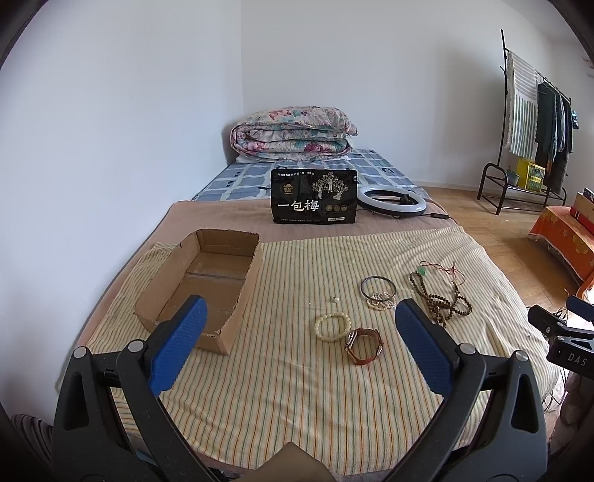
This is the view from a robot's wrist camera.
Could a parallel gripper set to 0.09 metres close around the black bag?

No

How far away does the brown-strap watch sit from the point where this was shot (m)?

0.325 metres

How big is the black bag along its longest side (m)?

0.236 metres

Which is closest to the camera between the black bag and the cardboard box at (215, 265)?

The cardboard box

